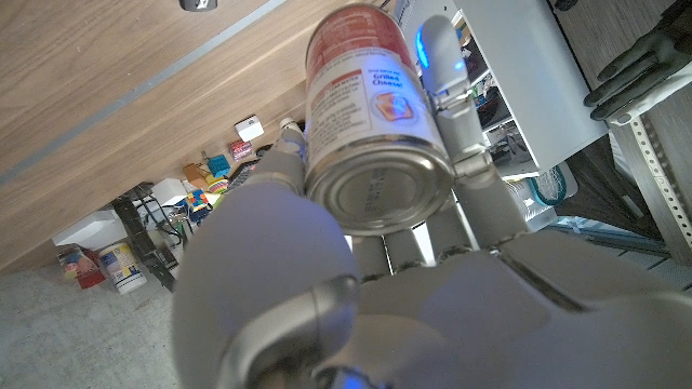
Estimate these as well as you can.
What's the depth to the point at column 122, row 85? (Unit: cm) Tell me briefly.
Estimated at 39.0 centimeters.
Identify whichever of the point at column 62, row 321 and the point at column 511, row 68 lies farther from the camera. Tell me briefly.
The point at column 511, row 68, by depth.
Which is further off, the point at column 141, row 318 or the point at column 629, row 252? Answer in a sentence.
The point at column 629, row 252 lies farther out.
I want to know how far the point at column 608, row 53 is from the camera. (Unit: cm) Tell me briefly.
Roughly 112.5 centimeters.
From where this photo was taken, how far away is the point at column 617, row 190? (Unit: cm) Tell me briefly.
About 150.8 centimeters from the camera.
Give the 3D distance separating the point at column 617, row 190 and the point at column 511, row 68. (Unit: cm) Tell me briefly.
Close to 100.2 centimeters.
What's the 3D distance the point at column 122, row 85 to the point at column 608, row 53? (Unit: cm) Answer in a sentence.
They're about 181.7 centimeters apart.
